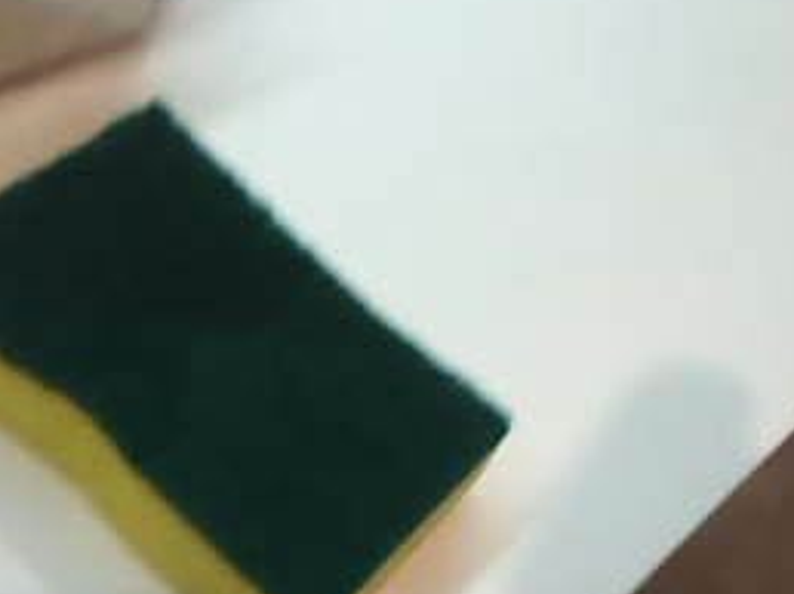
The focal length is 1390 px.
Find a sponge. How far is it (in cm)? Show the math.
Pixel: (121, 303)
Opposite edges: (85, 488), (299, 250)
Apparent span = sqrt((299 - 85)^2 + (488 - 250)^2) = 320 px
Physical span ≈ 6.6 cm
Distance from the camera = focal length * physical span / apparent span = 1390 * 6.6 / 320 = 28.7 cm
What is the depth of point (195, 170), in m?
0.290
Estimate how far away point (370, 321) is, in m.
0.295
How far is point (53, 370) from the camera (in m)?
0.258
